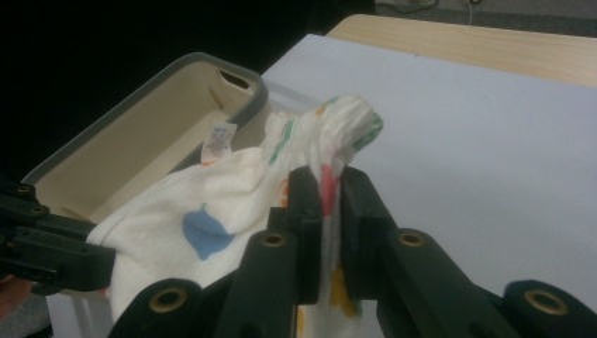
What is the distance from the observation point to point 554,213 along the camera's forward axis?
0.717 ft

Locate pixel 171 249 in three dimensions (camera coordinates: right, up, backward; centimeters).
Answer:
(-5.9, -3.7, -14.1)

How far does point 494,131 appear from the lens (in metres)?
0.274

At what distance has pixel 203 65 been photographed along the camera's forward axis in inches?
15.80

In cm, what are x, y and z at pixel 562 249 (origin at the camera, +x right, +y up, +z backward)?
(17.7, -5.4, -20.3)

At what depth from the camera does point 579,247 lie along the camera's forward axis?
0.660 ft

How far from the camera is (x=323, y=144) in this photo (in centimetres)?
9.5

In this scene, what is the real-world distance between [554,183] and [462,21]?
151.8cm

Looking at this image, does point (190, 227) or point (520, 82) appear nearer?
point (190, 227)

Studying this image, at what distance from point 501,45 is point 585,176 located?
0.208 m

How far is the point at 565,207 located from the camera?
0.218 m

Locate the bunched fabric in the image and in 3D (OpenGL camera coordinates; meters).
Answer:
(330, 134), at (0.010, 0.011, -0.095)

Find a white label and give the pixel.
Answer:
(220, 140)

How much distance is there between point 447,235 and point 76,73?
3.527 feet

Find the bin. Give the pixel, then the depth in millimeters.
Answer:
(141, 140), 412 millimeters

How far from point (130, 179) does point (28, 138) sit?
746mm

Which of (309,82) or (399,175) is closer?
(399,175)

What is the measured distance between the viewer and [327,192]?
9.1 cm

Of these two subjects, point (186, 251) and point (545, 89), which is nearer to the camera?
point (186, 251)

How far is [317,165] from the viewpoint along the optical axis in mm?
95
